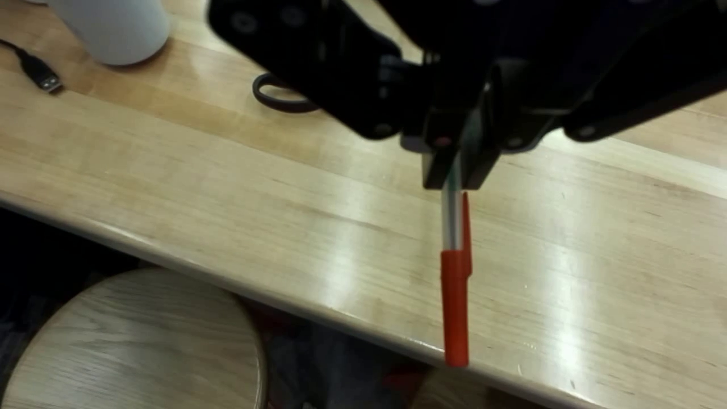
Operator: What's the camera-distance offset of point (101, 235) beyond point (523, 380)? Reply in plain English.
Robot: Looks like 3.5 cm.
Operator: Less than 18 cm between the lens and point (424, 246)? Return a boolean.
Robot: False
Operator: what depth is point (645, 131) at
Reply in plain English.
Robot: 29.5 cm, roughly.
